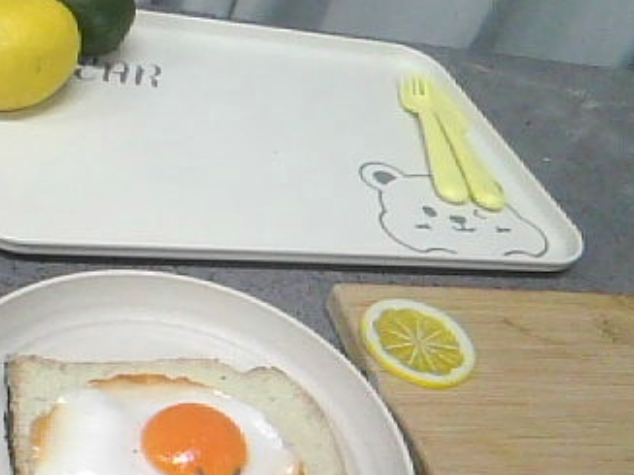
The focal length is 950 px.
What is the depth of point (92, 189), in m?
0.509
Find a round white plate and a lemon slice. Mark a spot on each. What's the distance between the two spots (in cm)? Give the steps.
Round white plate: pixel (90, 315), depth ≈ 42.2 cm
Lemon slice: pixel (413, 340), depth ≈ 45.9 cm
Gap across the image ≈ 15.2 cm
Depth gap = 45.9 − 42.2 = 3.7 cm
Straight-line distance = √(gap across the image² + depth gap²) = √(15.2² + 3.7²) = 15.6 cm
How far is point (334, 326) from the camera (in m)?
0.473
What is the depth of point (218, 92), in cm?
62.3
